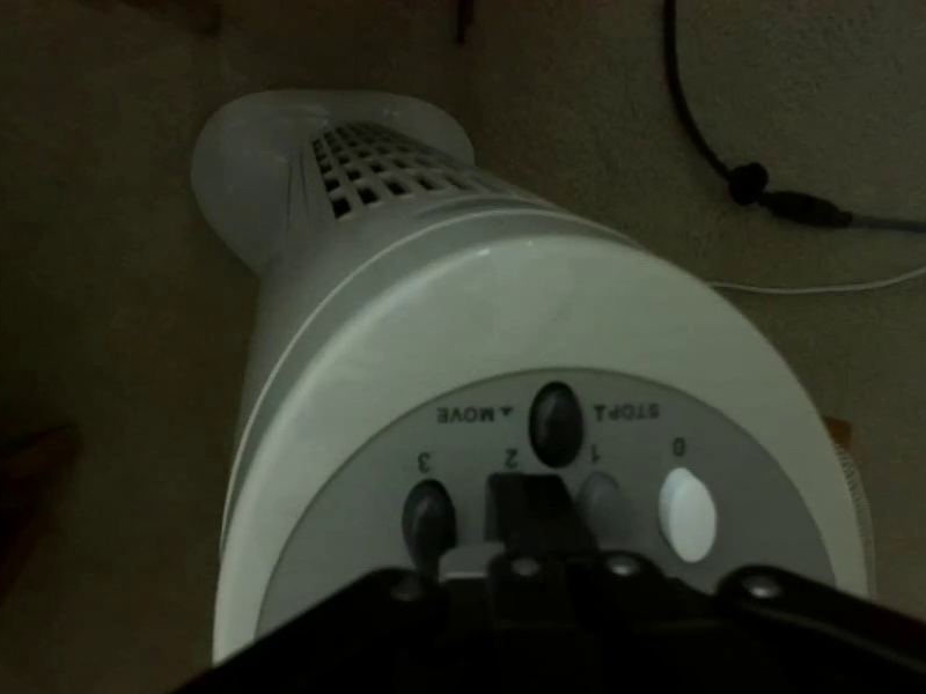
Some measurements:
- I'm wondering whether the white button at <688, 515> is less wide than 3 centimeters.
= Yes
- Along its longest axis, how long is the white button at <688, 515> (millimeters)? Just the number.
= 19
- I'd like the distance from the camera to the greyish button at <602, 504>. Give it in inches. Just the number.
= 6.6
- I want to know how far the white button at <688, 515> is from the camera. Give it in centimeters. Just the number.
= 17.2
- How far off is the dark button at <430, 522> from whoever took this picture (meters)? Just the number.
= 0.166
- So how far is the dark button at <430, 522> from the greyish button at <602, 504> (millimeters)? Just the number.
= 35
